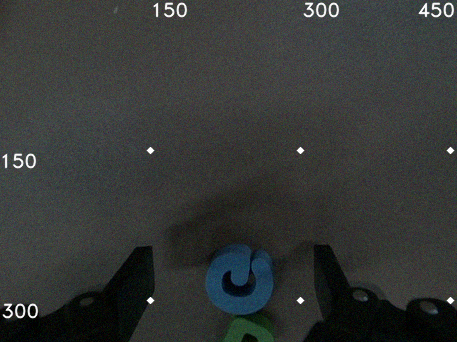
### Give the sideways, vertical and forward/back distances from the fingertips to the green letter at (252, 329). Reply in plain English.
The end effector reaches the green letter at (252, 329) with its fingertips after moving 0.4 in to the right, 1.2 in down and 0.4 in back.

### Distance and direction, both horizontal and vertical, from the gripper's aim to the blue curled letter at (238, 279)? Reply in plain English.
To center the blue curled letter at (238, 279) on the tool axis, the gripper moves 0.1 in to the right and 0.2 in down.

